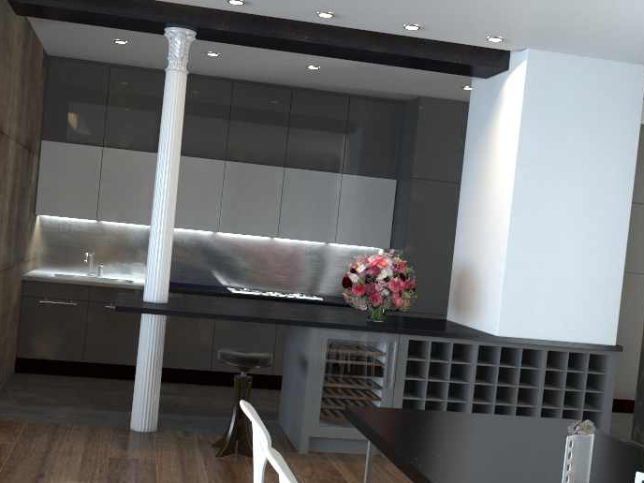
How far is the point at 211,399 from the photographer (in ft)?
23.8

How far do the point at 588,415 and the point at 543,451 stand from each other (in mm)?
3246

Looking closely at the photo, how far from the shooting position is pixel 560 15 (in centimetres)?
515

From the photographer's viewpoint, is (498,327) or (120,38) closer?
(498,327)

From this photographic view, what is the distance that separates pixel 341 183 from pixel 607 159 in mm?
3004

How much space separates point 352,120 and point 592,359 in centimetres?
344

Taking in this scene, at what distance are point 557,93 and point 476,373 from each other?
7.04ft

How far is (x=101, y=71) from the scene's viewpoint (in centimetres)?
796

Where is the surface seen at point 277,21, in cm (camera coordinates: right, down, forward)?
(-32, -155, 591)

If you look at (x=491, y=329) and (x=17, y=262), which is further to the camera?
(x=17, y=262)

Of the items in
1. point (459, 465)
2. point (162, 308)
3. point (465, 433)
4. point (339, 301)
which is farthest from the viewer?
point (339, 301)

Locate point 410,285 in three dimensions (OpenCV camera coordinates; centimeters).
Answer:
(65, 32, 616)

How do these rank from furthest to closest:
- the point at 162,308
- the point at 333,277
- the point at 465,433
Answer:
the point at 333,277, the point at 162,308, the point at 465,433

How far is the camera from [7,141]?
5.97 meters

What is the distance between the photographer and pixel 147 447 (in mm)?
5481

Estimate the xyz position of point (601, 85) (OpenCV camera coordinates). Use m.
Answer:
(2.01, -1.12, 6.15)

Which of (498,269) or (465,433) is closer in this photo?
(465,433)

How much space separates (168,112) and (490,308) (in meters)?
2.74

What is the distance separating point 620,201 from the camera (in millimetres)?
6210

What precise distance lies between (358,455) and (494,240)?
1.87m

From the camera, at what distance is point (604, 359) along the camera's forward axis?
20.8ft

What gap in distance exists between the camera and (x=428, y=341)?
6.01 metres

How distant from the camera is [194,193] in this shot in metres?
8.18
